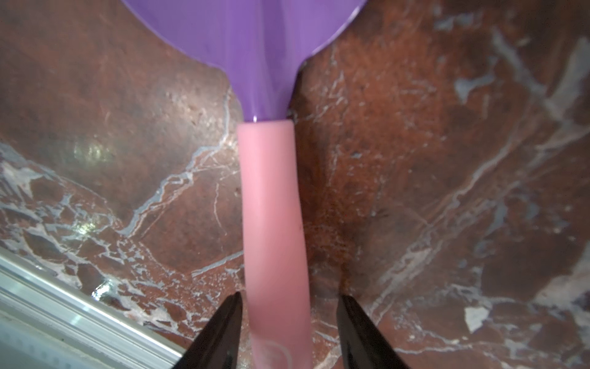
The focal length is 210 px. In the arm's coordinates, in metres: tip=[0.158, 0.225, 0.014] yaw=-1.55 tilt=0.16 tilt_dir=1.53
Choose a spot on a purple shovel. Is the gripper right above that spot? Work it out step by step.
Purple shovel: at (255, 39)
Spot straight below the gripper: (289, 304)
Error right in the picture ≈ -0.009 m
Error up in the picture ≈ 0.095 m
Picture right, in the arm's axes = (cos(yaw), sin(yaw)) = (cos(-1.55), sin(-1.55)) = (0.021, -1.000)
Picture up, in the arm's axes = (-sin(yaw), cos(yaw)) = (1.000, 0.021)
Move = error right × picture right + error up × picture up = -0.009 × (0.021, -1.000) + 0.095 × (1.000, 0.021) = (0.095, 0.011) m
Goal = tip + move = (0.158, 0.225) + (0.095, 0.011) = (0.253, 0.236) m
Length of the move = √(0.095² + 0.011²) = 0.096 m
Lined up (within 0.02 m)? 0.096 ≥ 0.02, so no
